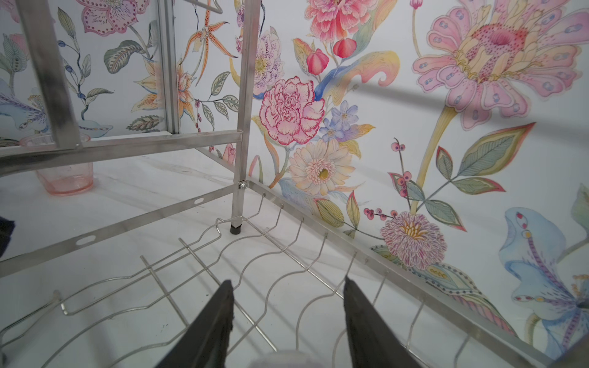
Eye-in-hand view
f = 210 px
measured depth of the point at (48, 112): 13.3 centimetres
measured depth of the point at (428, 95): 29.0 centimetres
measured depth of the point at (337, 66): 35.3 centimetres
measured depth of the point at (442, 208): 30.7 centimetres
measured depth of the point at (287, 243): 32.0 centimetres
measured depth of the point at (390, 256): 35.8 centimetres
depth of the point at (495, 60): 24.4 centimetres
